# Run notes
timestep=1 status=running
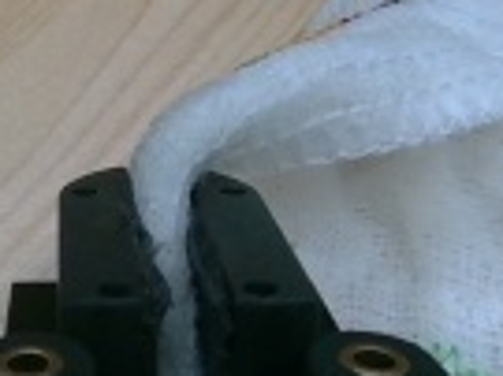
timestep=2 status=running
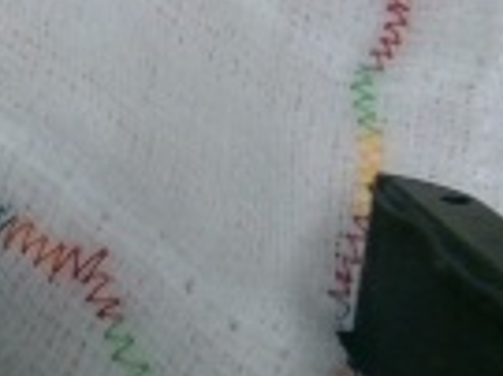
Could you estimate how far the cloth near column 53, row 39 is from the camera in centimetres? 12.4 cm.
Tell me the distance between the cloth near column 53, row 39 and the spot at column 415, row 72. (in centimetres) 5.5 cm.
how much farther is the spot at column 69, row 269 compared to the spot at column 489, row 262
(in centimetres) 2.9 cm.
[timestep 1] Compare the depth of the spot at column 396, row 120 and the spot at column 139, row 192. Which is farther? The spot at column 396, row 120.
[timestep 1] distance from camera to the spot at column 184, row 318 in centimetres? 10.0 cm.
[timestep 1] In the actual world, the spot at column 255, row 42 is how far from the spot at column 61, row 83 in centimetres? 4.1 cm.
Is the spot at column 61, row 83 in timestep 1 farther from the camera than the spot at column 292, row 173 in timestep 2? Yes.
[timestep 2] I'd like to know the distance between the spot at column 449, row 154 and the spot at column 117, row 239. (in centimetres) 5.0 cm.
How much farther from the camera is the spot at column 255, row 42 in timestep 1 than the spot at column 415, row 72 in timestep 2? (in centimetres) 4.5 cm.
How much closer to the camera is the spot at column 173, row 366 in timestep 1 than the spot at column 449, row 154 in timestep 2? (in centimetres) 2.8 cm.
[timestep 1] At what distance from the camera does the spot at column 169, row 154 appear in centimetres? 12.0 cm.
